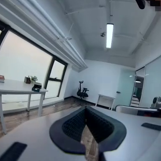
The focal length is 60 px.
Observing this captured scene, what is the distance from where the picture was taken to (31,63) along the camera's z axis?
1.53 meters

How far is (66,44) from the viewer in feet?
5.57

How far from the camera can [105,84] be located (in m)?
3.21

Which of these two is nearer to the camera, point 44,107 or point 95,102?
point 44,107

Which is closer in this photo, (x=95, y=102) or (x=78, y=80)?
(x=95, y=102)

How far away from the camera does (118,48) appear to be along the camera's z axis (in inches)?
115.15

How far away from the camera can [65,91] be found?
299.6 centimetres

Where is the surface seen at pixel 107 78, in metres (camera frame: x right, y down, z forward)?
(1.433, -0.079, 3.209)

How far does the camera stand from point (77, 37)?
8.132 ft

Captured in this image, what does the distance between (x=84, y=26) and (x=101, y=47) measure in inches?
66.23

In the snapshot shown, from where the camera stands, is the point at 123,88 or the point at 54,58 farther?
the point at 123,88

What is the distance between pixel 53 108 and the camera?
199.4cm

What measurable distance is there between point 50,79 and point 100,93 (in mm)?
2512

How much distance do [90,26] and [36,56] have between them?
91.20 inches

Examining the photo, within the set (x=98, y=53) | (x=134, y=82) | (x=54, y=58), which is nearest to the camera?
(x=54, y=58)

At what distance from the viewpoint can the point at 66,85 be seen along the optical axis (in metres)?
2.91

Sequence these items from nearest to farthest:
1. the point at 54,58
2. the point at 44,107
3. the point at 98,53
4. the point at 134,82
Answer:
the point at 44,107 → the point at 54,58 → the point at 134,82 → the point at 98,53

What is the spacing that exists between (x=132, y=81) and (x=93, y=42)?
9.769ft

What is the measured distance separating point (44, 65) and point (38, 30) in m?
1.10

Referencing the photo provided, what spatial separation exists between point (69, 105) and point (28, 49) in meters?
2.46

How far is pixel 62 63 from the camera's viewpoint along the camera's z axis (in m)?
2.71

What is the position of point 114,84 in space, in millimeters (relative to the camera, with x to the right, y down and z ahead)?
(1786, 216, 3036)

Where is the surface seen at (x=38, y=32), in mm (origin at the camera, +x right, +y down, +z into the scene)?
(-1024, -1126, 1125)
